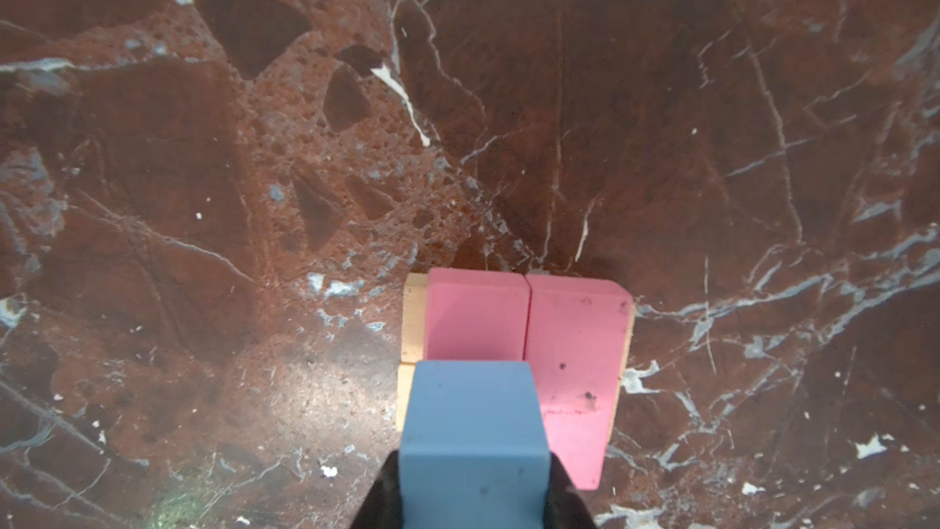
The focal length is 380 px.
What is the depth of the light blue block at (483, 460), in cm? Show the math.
Physical span ~ 3.1 cm
Endpoints: (397, 460), (550, 460)
Span in pixels = 550 - 397 = 153 px
Depth = focal length * physical span / span in pixels = 380 * 3.1 / 153 = 7.7 cm
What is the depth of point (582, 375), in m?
0.110
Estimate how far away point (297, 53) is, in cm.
11.6
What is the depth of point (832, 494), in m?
0.159
